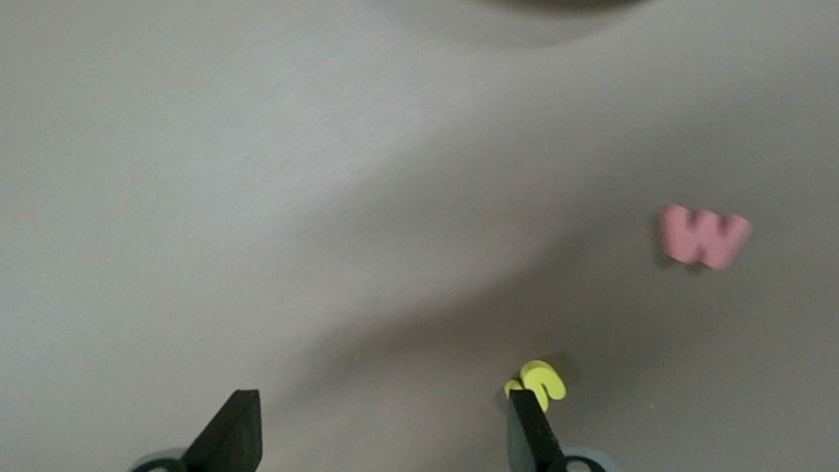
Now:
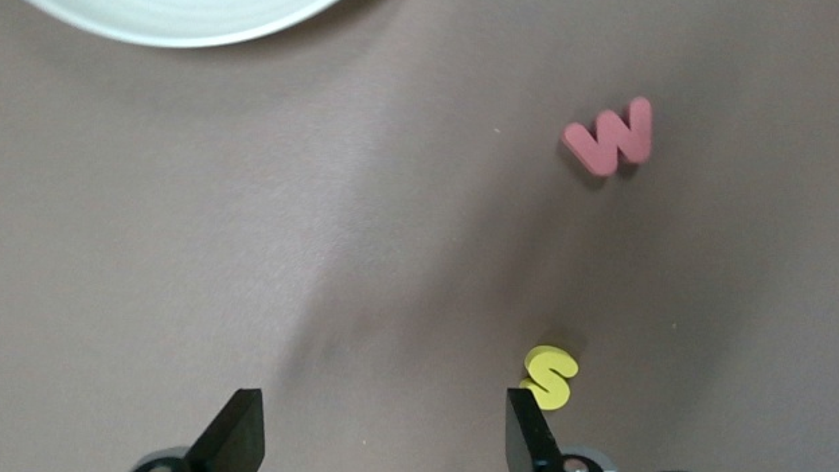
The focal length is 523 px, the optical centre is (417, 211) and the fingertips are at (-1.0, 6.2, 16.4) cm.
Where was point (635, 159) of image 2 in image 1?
[710, 263]
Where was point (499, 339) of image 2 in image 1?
[510, 343]
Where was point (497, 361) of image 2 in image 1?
[500, 364]
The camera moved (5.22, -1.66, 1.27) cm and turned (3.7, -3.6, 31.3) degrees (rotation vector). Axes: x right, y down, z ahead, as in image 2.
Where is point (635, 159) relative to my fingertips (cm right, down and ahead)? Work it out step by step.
In image 1: (710, 263)
Lens distortion: small
Corrected for the turn = (710, 263) rotated by (-3.7, 3.6, -31.3) degrees = (746, 123)
Parallax in x = 746 - 635 = 111 px
Pixels from centre = 746 - 417 = 329 px
Depth = (focal length * move right - pixels from centre * move ahead) / parallax = (523 * 5.22 - 329 * 1.27) / 111 = (2730.06 - 417.83) / 111 = 2312.23 / 111 = 20.8 cm
Right of the camera = (x - centre x) * depth / focal length = (635 - 417) * 20.8 / 523 = 8.7 cm
Down from the camera = (y - centre y) * depth / focal length = (159 - 211) * 20.8 / 523 = -2.1 cm
Offset = (right, down, depth) - fingertips = (8.7, -2.1, 20.8) - (-1.0, 6.2, 16.4) = (9.7, -8.3, 4.4) cm
Between the fingers? no
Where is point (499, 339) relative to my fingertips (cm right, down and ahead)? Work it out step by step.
In image 1: (510, 343)
Lens distortion: small
Corrected for the turn = (510, 343) rotated by (-3.7, 3.6, -31.3) degrees = (611, 301)
Parallax in x = 611 - 499 = 112 px
Pixels from centre = 611 - 417 = 194 px
Depth = (focal length * move right - pixels from centre * move ahead) / parallax = (523 * 5.22 - 194 * 1.27) / 112 = (2730.06 - 246.38) / 112 = 2483.68 / 112 = 22.2 cm
Right of the camera = (x - centre x) * depth / focal length = (499 - 417) * 22.2 / 523 = 3.5 cm
Down from the camera = (y - centre y) * depth / focal length = (339 - 211) * 22.2 / 523 = 5.4 cm
Offset = (right, down, depth) - fingertips = (3.5, 5.4, 22.2) - (-1.0, 6.2, 16.4) = (4.5, -0.8, 5.8) cm
Between the fingers? no
